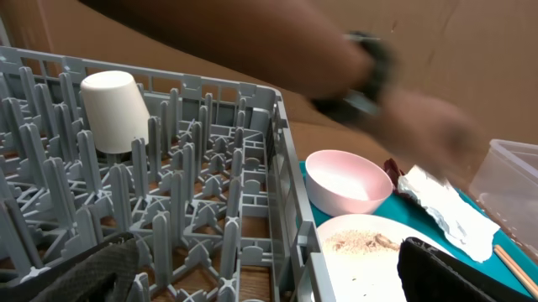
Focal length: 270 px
**Question:** How far must the fingertips go to be at the white cup?
**Answer:** ~11.7 inches

**Question:** How far must the fingertips go to be at the teal tray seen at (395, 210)?
**Answer:** ~14.0 inches

**Question:** How far must the fingertips go to be at the napkin seen at (469, 229)?
**Answer:** ~14.7 inches

**Question:** How far must the fingertips go to be at the plate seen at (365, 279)?
**Answer:** ~8.9 inches

**Question:** How far must the fingertips go to be at the bowl seen at (348, 184)?
**Answer:** ~12.9 inches

